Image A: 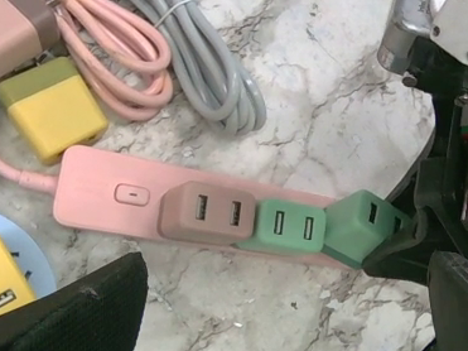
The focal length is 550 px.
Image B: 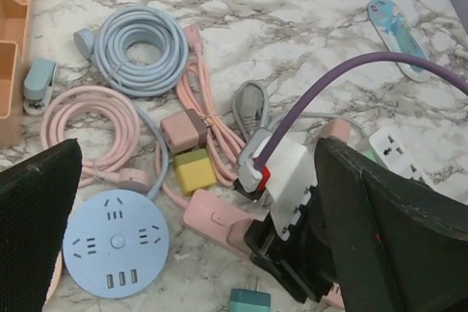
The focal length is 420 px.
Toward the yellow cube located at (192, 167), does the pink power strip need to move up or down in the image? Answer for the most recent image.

up

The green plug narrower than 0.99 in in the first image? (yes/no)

no

